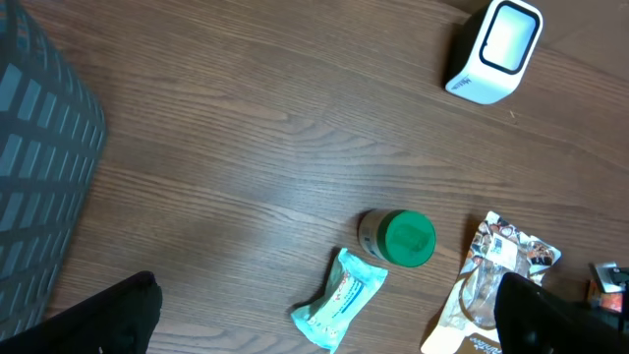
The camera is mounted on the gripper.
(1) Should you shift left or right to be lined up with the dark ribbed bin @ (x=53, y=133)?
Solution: Left!
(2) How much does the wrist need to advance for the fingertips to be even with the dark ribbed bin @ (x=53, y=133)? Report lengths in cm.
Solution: Approximately 16.9 centimetres.
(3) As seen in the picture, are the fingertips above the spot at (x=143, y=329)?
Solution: Yes.
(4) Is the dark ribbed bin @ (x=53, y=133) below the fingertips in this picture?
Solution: No.
